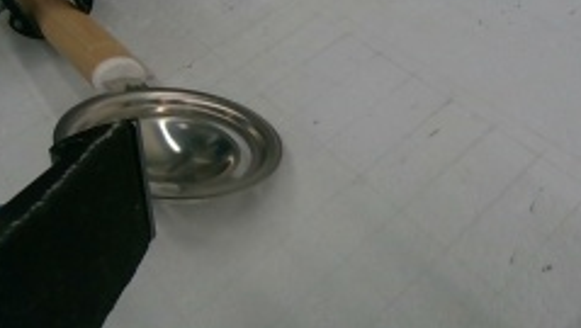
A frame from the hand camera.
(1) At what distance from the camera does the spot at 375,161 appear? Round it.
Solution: 7 inches
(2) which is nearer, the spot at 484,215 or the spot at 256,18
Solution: The spot at 484,215
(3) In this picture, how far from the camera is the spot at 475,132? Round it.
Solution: 7 inches
